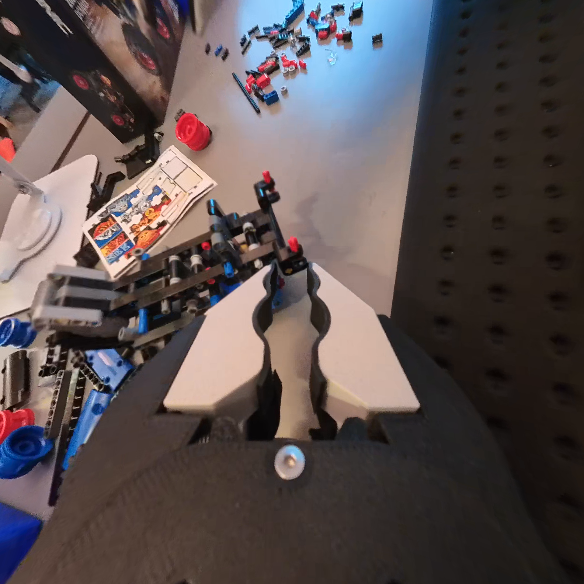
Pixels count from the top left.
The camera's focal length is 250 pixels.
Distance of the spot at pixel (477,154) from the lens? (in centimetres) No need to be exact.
About 16 cm.
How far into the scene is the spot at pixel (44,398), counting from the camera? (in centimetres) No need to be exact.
About 23 cm.
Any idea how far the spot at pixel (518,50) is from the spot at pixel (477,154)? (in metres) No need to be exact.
About 0.09 m.
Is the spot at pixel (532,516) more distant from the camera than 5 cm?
Yes.
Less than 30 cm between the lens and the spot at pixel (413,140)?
Yes.
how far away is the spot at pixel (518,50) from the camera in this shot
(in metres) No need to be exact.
About 0.17 m.
